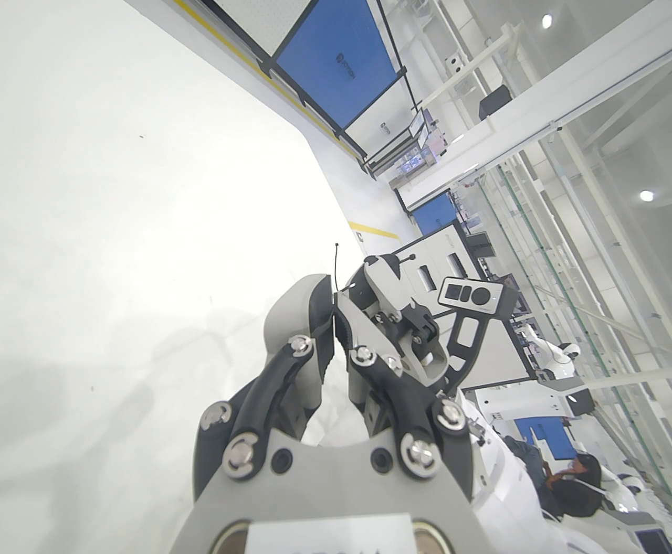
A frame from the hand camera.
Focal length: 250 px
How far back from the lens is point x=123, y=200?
19.6 cm

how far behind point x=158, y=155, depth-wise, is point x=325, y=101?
203.3 cm

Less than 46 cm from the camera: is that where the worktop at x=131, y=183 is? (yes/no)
Yes

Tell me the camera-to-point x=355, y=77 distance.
214.6 cm

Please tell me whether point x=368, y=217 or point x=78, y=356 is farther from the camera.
Point x=368, y=217

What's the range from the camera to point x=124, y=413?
14.5 cm

